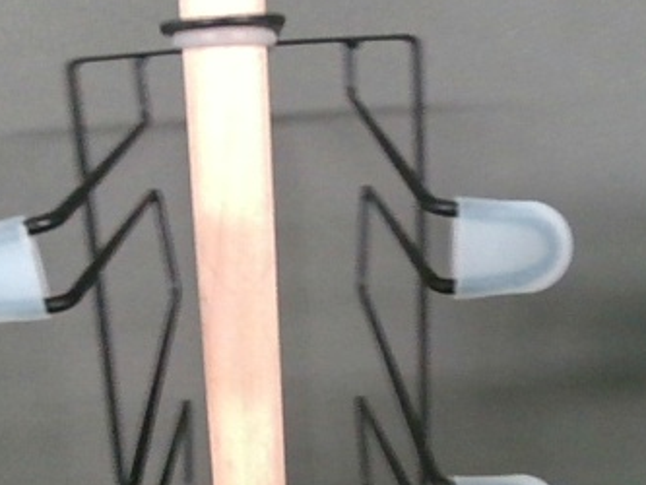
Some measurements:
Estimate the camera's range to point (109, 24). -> The depth is 15.5 inches.
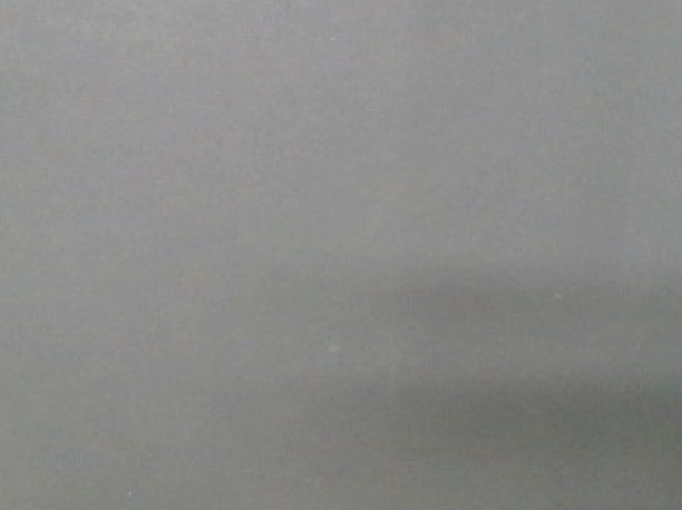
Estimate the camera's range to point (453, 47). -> The depth is 21.7 inches.
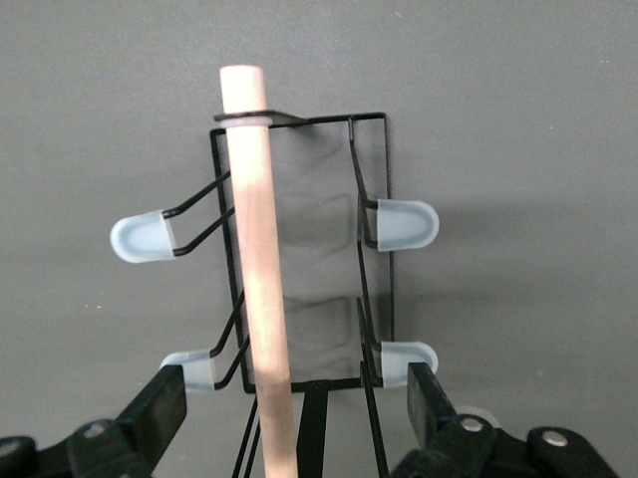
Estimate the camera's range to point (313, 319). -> The depth is 12.9 inches.
